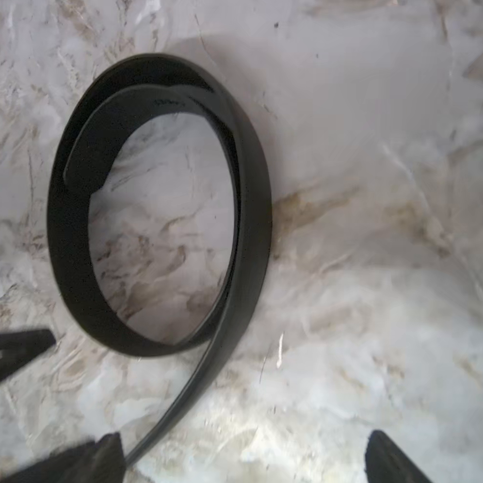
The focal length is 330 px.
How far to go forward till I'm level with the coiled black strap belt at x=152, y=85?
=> 17 centimetres
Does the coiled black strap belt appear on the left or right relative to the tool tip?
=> left
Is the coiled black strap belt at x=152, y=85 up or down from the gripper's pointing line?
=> up
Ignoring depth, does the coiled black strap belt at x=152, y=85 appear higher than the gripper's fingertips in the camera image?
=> yes
